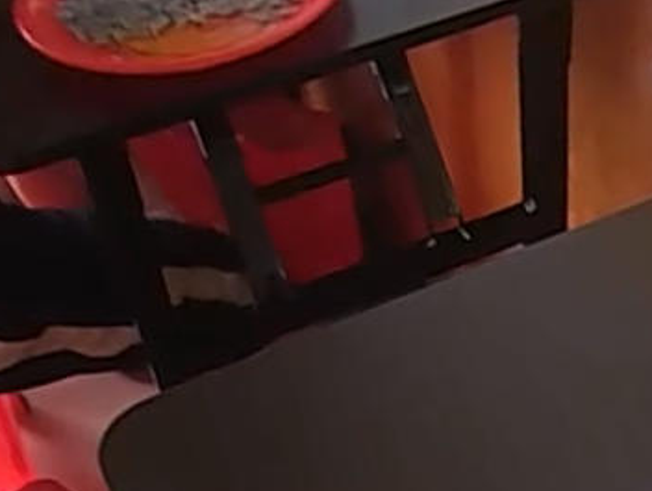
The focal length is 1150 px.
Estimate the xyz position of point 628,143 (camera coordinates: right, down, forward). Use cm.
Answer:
(26.9, -9.1, 100.6)

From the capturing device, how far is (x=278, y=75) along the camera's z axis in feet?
2.708

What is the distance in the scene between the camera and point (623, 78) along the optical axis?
944mm

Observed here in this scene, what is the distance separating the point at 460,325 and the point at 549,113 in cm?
39.0

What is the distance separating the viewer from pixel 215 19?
854mm

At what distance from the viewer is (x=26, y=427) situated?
170.3 centimetres

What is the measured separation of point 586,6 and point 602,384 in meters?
0.344

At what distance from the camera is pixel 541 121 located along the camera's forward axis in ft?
3.196

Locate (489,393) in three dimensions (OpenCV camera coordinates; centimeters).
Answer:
(9.5, 8.6, 65.7)

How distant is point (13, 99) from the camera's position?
863 mm

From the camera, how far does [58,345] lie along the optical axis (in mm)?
1103

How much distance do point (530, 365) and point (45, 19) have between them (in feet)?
1.360

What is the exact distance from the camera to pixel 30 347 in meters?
1.104

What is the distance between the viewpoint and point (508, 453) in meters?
0.676

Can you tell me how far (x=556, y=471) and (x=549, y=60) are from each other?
1.222 ft

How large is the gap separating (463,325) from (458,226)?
0.383m

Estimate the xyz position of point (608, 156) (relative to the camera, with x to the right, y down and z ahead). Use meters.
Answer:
(0.254, -0.080, 1.016)

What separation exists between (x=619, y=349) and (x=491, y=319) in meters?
0.080
